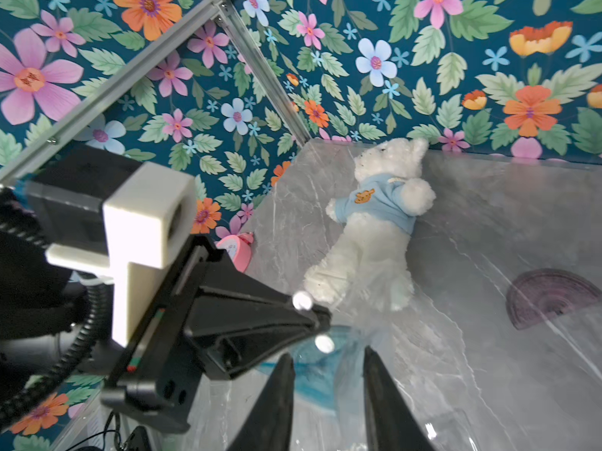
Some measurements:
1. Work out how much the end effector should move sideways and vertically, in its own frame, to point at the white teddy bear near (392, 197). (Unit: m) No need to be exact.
0.11 metres to the right, 0.06 metres down
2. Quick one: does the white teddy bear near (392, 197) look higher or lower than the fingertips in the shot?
higher
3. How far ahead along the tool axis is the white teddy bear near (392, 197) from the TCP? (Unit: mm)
315 millimetres
